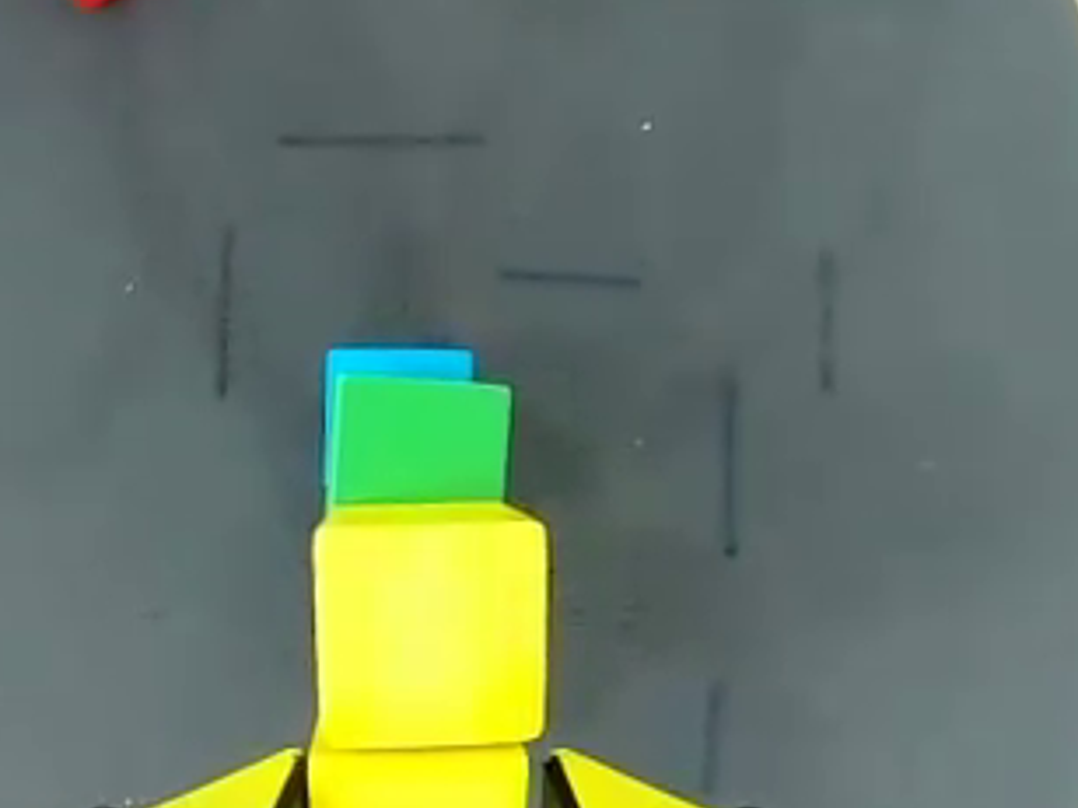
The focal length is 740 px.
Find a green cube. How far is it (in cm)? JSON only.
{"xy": [411, 438], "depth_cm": 11.8}
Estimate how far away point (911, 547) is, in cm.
18.6
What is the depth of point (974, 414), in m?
0.185
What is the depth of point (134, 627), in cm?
17.5
